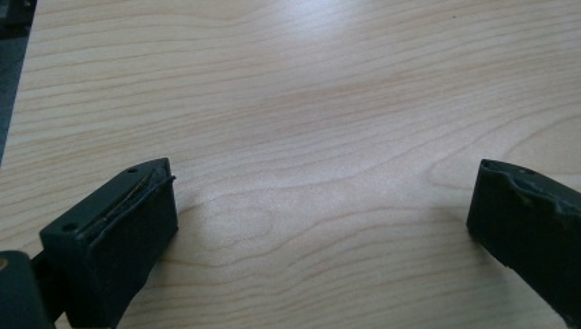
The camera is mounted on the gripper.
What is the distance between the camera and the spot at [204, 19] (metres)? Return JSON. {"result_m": 0.138}
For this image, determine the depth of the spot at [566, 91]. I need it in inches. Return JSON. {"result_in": 4.7}
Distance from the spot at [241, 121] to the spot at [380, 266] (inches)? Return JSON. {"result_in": 2.8}
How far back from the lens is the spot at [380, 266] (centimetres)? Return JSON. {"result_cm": 9.4}
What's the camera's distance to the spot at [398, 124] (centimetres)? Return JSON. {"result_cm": 11.4}
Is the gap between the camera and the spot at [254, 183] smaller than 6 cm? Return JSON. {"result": false}
